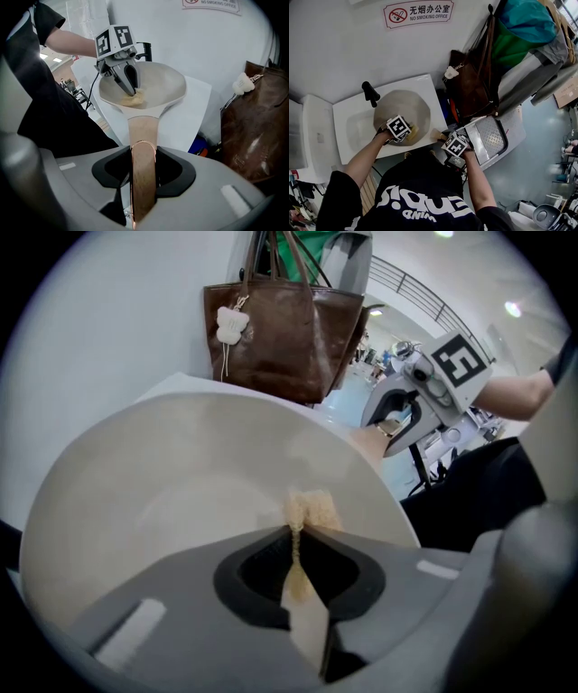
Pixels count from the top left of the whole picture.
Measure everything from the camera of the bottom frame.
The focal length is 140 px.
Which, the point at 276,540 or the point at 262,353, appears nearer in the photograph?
the point at 276,540

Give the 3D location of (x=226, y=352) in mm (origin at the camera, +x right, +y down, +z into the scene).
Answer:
(-148, -249, 245)

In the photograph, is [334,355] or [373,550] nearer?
[373,550]

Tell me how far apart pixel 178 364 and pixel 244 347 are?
5.99 inches

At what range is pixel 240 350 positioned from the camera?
252 mm

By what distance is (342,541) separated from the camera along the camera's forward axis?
0.075m

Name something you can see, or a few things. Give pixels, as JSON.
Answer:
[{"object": "sponge", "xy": [309, 510]}]

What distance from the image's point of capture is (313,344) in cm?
23.7

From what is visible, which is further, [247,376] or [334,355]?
[247,376]

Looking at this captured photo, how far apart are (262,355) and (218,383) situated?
13.2 cm

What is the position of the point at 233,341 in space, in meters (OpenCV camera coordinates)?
(-0.120, -0.250, 0.217)

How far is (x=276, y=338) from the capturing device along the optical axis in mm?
234

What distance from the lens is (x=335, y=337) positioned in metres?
0.224

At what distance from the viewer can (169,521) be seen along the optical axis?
11.8cm

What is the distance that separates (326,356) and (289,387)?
11.7 centimetres

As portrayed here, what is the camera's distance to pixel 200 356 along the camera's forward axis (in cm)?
25.2

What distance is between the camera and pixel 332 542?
76mm

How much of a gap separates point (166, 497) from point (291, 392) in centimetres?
33.1
